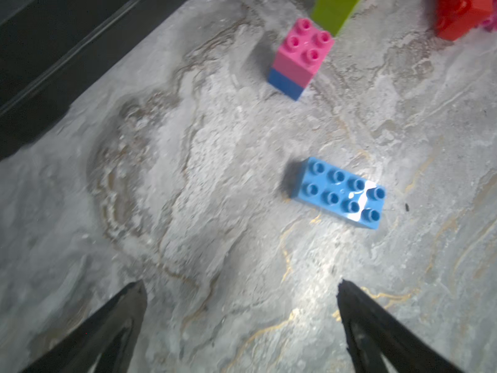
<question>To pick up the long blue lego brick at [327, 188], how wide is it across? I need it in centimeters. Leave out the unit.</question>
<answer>3.2</answer>
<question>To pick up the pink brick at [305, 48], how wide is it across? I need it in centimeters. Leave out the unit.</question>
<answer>3.0</answer>
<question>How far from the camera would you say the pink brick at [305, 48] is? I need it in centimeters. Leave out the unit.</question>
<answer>14.7</answer>
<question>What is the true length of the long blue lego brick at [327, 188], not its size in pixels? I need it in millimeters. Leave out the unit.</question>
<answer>65</answer>
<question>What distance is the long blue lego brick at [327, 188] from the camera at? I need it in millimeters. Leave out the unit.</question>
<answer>153</answer>
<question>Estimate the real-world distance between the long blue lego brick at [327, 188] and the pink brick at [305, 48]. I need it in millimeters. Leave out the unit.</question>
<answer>95</answer>
